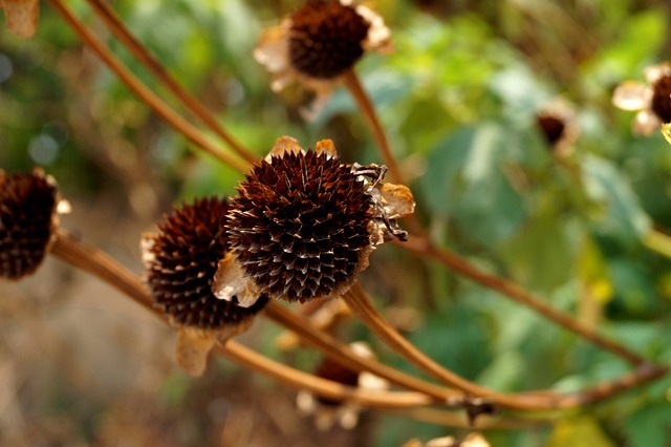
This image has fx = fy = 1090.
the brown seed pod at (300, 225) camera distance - 0.130 m
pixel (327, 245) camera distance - 0.130 m
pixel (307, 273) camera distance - 0.131 m
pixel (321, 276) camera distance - 0.130 m
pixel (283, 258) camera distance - 0.131 m
